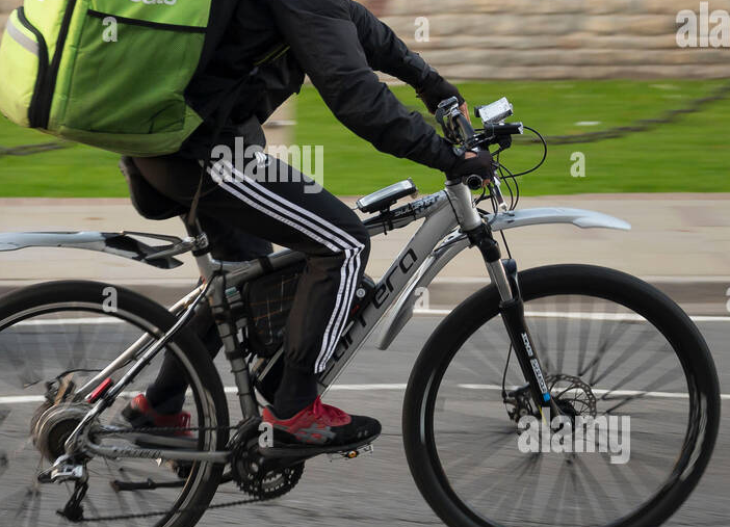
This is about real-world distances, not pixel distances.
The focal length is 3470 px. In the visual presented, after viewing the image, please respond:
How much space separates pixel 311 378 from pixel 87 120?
1129mm

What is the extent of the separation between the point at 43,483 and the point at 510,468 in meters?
1.23

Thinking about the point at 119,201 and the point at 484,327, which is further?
the point at 119,201

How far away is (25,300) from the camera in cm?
824

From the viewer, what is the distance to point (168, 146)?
7.93 metres

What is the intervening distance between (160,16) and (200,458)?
4.60ft

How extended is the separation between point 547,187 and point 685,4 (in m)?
11.4

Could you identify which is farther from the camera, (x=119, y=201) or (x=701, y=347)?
(x=119, y=201)

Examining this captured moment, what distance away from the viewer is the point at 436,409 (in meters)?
8.77

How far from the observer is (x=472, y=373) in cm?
877

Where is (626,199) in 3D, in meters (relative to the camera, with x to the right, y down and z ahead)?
(1.76, -0.43, 23.37)

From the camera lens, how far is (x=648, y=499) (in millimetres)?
9089

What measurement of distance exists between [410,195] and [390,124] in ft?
2.13

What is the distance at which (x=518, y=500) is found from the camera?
29.6 feet

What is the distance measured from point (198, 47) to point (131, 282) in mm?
9791

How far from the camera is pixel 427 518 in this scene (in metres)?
9.89

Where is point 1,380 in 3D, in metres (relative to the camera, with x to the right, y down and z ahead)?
(-0.88, 0.28, 8.37)

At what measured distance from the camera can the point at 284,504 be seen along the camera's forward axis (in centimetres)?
1014

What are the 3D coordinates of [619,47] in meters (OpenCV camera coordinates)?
(2.61, -2.22, 35.62)

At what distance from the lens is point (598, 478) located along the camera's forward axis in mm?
9029

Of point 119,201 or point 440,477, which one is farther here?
point 119,201
